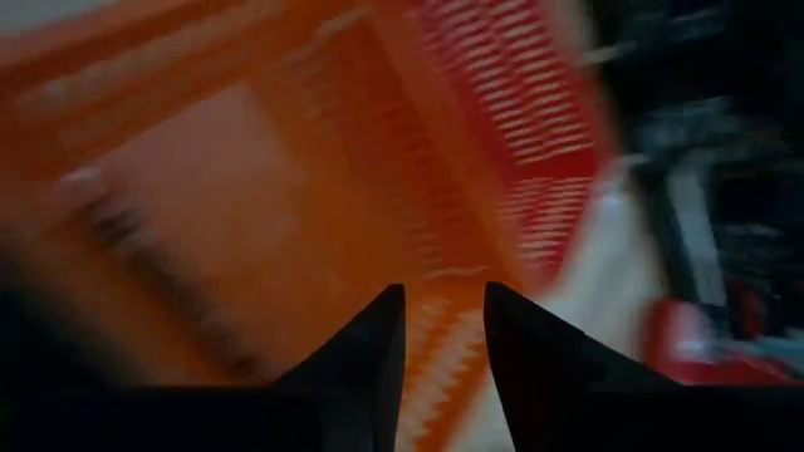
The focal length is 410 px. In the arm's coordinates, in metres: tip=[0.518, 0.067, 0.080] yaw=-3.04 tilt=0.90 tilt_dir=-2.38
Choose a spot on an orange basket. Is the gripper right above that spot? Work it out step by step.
Orange basket: at (314, 188)
Going straight down, the gripper lands at: (299, 292)
Offset right in the image ≈ 0.003 m
Offset up in the image ≈ 0.042 m
Image right, in the arm's axes = (cos(yaw), sin(yaw)) = (cos(-3.04), sin(-3.04)) = (-0.995, -0.101)
Image up, in the arm's axes = (-sin(yaw), cos(yaw)) = (0.101, -0.995)
Move = offset right · image right + offset up · image up = 0.003 · (-0.995, -0.101) + 0.042 · (0.101, -0.995) = (0.001, -0.042) m
New position = tip + move = (0.518, 0.067) + (0.001, -0.042) = (0.519, 0.025) m
Distance to move = √(0.001² + (-0.042)²) = 0.042 m
Lined up (within 0.02 m)? 0.042 ≥ 0.02, so no
